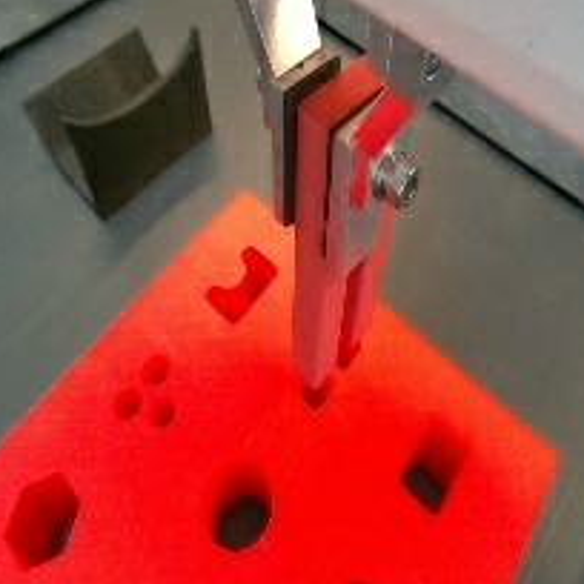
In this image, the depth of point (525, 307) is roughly 13.0 inches.
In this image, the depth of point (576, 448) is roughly 11.1 inches.
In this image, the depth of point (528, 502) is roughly 8.6 inches.
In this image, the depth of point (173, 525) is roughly 8.5 inches.
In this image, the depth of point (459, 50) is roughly 2.9 inches.
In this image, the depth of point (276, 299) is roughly 10.8 inches.
